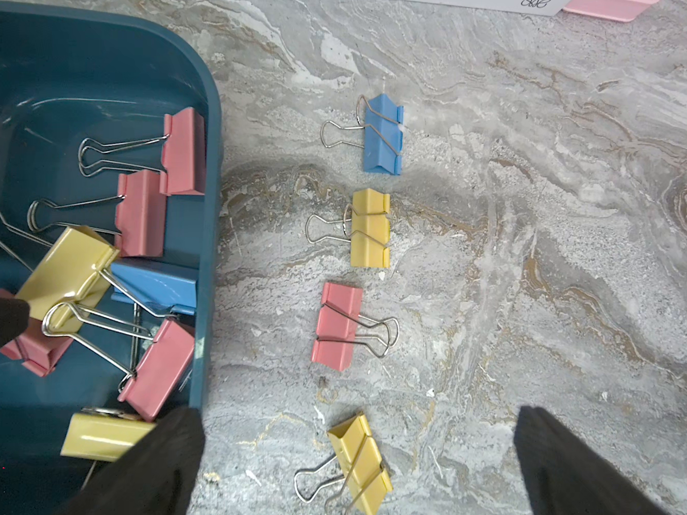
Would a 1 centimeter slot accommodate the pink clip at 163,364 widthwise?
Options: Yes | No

No

